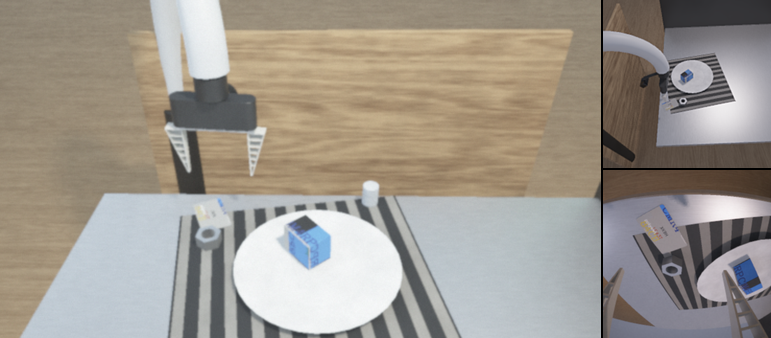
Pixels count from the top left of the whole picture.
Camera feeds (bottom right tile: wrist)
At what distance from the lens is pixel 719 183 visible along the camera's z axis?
0.635 meters

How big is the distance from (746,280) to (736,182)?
0.702m

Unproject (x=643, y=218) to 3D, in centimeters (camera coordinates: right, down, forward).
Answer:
(-6.8, -5.6, 16.7)

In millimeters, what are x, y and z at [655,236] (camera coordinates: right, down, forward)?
(-54, -31, 191)

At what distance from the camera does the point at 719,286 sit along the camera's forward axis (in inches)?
11.92

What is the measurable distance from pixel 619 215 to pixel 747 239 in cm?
23.2

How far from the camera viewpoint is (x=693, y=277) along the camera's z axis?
27.8 cm

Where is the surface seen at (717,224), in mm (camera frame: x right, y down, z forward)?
(50, -47, 177)

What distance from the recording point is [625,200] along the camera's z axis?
14.5 centimetres

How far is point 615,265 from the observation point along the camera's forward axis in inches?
9.95

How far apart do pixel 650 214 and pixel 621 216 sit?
5.3 cm

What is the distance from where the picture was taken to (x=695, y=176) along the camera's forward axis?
1.989ft

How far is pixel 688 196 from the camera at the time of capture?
14.6 centimetres

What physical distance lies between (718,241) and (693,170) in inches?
24.31

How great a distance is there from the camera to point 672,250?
0.703 ft

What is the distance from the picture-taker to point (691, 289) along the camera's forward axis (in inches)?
12.61
